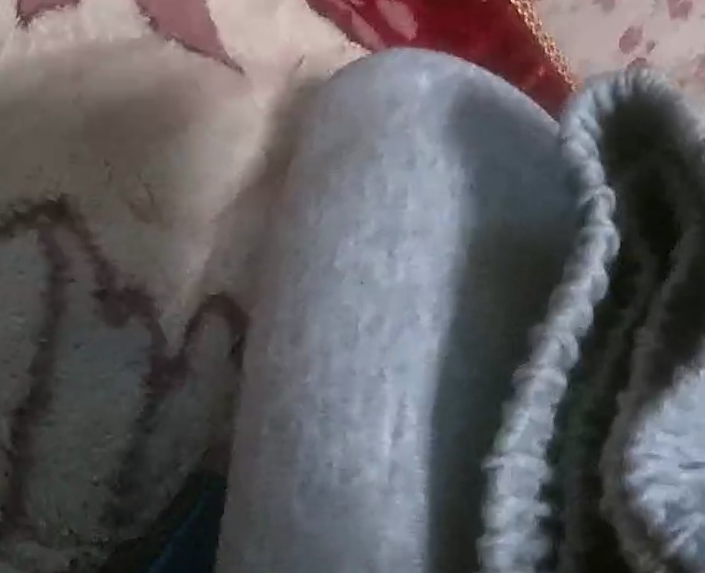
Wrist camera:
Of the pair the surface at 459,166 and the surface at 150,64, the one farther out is the surface at 150,64.
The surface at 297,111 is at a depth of 180 mm.
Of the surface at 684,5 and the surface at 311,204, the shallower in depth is the surface at 311,204.
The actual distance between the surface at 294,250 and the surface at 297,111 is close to 89 mm.
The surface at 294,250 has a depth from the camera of 107 mm.
